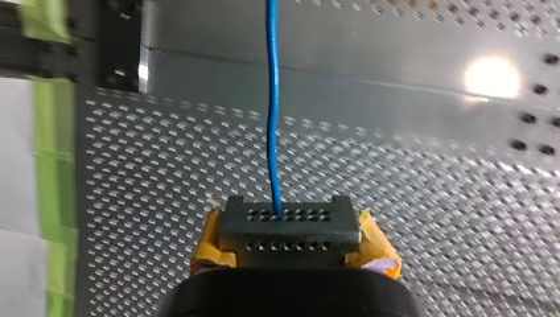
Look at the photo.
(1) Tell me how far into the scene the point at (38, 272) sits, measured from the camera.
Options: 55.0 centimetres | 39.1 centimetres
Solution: 55.0 centimetres
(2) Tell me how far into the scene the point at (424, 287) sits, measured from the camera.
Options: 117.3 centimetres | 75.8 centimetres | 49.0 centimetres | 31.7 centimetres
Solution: 49.0 centimetres
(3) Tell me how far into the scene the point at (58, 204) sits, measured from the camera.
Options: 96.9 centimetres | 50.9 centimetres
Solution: 50.9 centimetres
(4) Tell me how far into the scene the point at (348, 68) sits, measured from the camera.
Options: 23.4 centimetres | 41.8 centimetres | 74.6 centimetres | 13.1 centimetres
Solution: 41.8 centimetres
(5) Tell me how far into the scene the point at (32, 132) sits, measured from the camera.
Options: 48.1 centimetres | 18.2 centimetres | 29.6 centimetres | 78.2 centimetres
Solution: 48.1 centimetres
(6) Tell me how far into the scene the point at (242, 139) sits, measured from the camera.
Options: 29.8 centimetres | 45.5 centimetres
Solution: 45.5 centimetres
